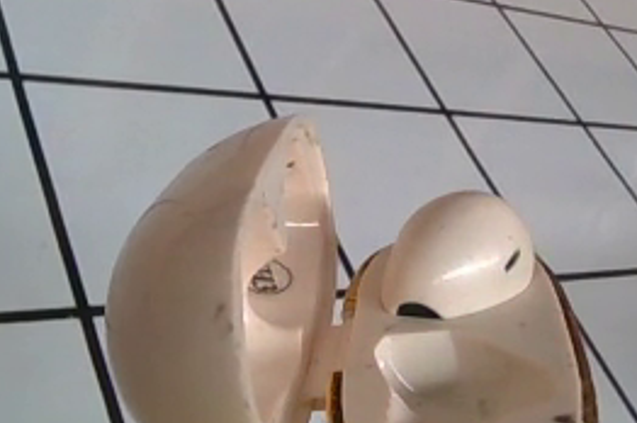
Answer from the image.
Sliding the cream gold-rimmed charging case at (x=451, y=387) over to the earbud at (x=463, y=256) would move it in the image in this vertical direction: up.
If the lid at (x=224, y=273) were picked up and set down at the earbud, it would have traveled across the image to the right.
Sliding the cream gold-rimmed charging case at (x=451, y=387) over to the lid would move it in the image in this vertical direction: up.
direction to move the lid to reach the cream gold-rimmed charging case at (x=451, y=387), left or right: right
